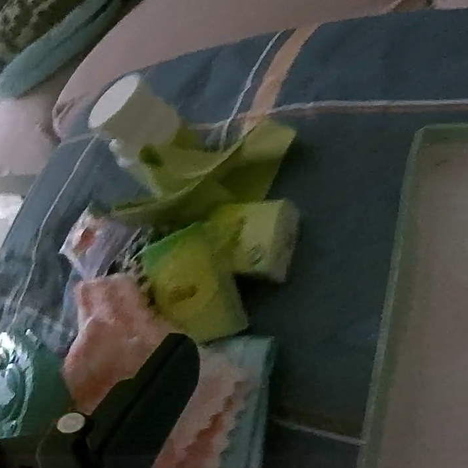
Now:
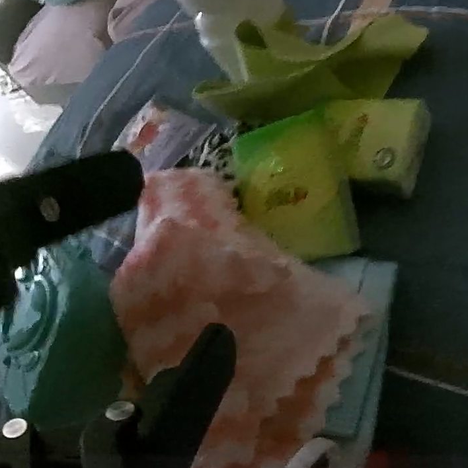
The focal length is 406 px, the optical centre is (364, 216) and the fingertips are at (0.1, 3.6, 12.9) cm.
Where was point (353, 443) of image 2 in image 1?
out of view
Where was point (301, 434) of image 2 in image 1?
out of view
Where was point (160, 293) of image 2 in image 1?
[95, 373]
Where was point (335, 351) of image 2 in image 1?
[223, 410]
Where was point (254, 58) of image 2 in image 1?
[157, 174]
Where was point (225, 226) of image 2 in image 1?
[138, 320]
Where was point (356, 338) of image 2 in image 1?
[238, 399]
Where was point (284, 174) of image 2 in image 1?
[180, 276]
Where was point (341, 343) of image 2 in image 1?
[226, 403]
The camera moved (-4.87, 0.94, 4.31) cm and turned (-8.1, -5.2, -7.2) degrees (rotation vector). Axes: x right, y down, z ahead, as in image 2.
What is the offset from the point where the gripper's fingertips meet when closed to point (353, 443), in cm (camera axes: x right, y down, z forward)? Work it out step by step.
In image 1: out of view, so can't triangulate
Estimated depth ≈ 12.5 cm
Right of the camera ≈ -0.4 cm
Down from the camera ≈ 7.9 cm
Offset = (right, down, depth) - fingertips = (-0.4, 7.9, 12.5) - (0.1, 3.6, 12.9) = (-0.5, 4.3, -0.4) cm
Would closing now pinch that exact spot? no
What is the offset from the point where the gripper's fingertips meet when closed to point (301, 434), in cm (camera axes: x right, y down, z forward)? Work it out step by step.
In image 1: out of view, so can't triangulate
Estimated depth ≈ 12.2 cm
Right of the camera ≈ -2.1 cm
Down from the camera ≈ 7.4 cm
Offset = (right, down, depth) - fingertips = (-2.1, 7.4, 12.2) - (0.1, 3.6, 12.9) = (-2.2, 3.8, -0.7) cm
Would closing now pinch that exact spot? no
